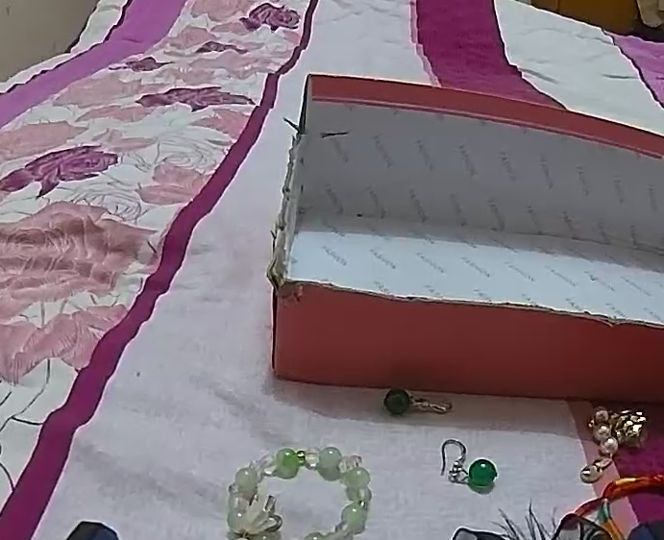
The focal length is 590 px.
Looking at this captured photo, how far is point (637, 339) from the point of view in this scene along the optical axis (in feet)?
0.704

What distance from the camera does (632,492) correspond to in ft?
0.619

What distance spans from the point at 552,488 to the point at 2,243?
1.061 feet

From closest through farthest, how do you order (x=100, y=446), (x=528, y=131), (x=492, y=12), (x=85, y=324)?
(x=100, y=446) → (x=85, y=324) → (x=528, y=131) → (x=492, y=12)

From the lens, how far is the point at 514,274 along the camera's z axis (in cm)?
32.2

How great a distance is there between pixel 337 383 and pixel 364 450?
0.037 meters

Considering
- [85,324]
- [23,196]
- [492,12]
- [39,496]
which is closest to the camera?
[39,496]

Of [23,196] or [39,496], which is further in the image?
[23,196]

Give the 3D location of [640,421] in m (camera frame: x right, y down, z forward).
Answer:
(0.127, 0.059, 0.213)

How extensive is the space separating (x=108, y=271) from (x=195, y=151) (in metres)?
0.158

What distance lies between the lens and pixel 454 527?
0.176 metres

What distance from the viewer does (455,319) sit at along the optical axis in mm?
214

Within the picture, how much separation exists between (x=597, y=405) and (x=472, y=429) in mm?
64

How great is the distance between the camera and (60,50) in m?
2.348

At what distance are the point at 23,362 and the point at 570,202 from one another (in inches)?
12.99

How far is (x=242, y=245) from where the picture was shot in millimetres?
321

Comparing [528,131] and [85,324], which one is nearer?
[85,324]

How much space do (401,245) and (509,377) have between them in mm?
128

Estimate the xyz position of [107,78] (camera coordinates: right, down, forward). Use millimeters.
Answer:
(-290, -257, 703)

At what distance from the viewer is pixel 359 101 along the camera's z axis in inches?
13.06

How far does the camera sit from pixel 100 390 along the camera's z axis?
221mm

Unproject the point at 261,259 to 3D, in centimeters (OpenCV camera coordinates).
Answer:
(-3.7, -0.6, 31.3)
